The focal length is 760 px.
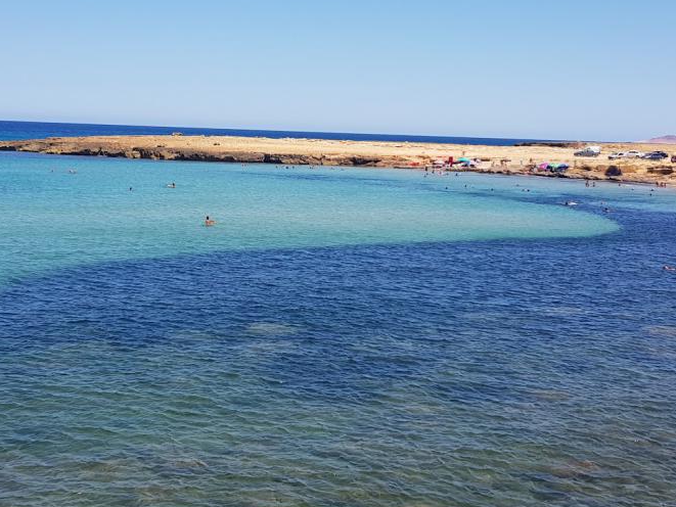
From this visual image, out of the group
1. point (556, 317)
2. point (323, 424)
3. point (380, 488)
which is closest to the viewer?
point (380, 488)

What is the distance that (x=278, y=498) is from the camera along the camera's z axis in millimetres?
18341

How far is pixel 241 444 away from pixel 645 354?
1833 centimetres

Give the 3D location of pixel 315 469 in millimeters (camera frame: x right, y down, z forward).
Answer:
(-597, 5691, 19949)

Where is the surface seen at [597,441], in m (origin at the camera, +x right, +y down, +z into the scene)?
(7.55, 5.48, 22.37)

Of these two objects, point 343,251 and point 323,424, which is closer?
point 323,424

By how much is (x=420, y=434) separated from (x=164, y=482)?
7683 mm

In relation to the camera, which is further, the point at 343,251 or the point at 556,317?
the point at 343,251

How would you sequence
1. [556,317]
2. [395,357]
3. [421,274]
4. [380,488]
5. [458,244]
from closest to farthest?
[380,488] → [395,357] → [556,317] → [421,274] → [458,244]

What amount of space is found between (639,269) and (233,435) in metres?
38.3

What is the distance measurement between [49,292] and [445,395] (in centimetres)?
2210

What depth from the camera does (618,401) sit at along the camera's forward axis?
1010 inches

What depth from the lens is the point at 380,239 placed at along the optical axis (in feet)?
200

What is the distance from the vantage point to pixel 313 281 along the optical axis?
43608 millimetres

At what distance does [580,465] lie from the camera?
815 inches

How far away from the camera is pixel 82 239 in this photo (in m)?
54.9

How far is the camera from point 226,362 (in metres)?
28.2

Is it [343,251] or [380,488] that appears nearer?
[380,488]

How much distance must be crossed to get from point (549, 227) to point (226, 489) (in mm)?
59042

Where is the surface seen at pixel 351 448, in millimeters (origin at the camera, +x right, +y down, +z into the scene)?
(366, 5475, 21340)

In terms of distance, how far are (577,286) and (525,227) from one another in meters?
27.7

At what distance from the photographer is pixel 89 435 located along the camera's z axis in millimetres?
21375

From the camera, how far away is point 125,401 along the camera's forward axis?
23.9 metres
